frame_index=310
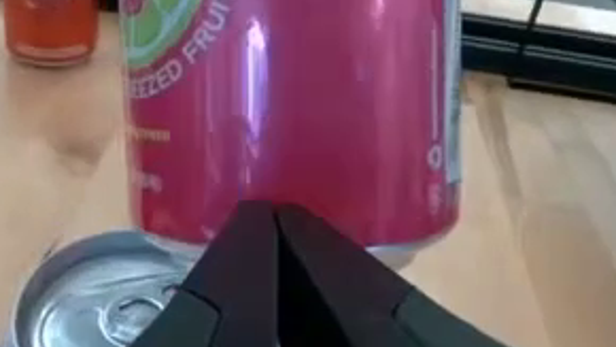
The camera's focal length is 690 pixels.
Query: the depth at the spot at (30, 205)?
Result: 34.3 cm
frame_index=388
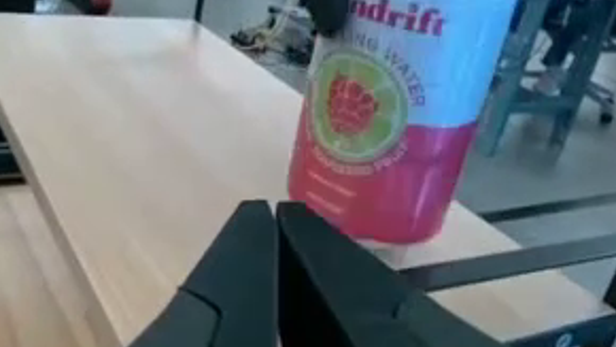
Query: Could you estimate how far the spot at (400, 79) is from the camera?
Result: 24.3 cm
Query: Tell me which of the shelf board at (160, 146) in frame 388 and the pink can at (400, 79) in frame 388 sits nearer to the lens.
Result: The pink can
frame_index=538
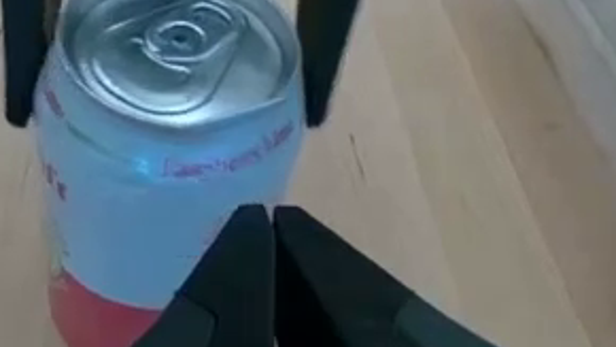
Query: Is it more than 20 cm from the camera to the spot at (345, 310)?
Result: No
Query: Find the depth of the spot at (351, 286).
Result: 7.9 cm
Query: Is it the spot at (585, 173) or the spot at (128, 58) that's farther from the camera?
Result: The spot at (585, 173)
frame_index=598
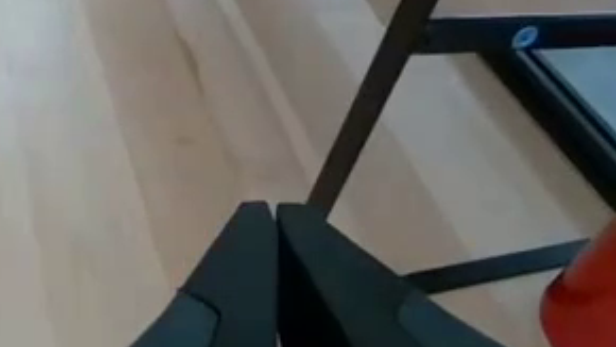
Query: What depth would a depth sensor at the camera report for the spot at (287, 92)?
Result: 37.0 cm
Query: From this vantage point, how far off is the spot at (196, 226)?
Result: 29.3 cm
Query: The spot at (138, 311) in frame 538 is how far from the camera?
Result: 17.5 cm
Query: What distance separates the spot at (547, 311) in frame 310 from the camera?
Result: 35.5 cm
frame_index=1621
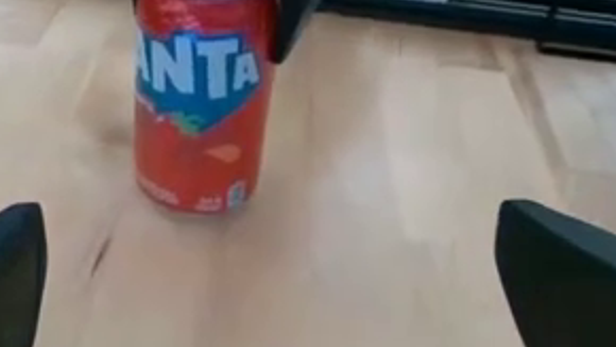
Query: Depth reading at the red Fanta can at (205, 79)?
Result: 29.4 cm
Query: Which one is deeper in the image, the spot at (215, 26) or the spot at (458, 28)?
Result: The spot at (458, 28)
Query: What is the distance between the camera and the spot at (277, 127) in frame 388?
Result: 39.2 cm
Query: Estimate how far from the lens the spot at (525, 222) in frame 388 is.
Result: 278.6 cm
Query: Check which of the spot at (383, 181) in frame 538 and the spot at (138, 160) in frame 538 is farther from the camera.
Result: The spot at (383, 181) in frame 538
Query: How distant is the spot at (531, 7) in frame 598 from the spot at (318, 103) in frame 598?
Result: 18.9 cm
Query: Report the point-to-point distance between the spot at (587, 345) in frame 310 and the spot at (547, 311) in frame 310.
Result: 2.2 cm
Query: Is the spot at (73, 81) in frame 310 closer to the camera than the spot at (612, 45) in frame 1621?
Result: Yes
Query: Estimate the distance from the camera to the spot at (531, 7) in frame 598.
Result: 19.1 cm
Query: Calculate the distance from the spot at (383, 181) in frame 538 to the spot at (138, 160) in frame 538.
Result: 17.7 cm
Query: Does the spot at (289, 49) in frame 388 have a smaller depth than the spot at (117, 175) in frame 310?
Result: No
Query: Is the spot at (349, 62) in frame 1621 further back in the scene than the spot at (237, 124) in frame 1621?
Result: Yes
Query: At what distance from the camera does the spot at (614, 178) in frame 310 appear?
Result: 46.7 cm
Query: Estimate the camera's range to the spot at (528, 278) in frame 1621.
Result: 10.5 cm
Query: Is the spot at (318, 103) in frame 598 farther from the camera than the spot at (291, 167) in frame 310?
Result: Yes
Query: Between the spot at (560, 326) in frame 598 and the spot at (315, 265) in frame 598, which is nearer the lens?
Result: The spot at (315, 265) in frame 598
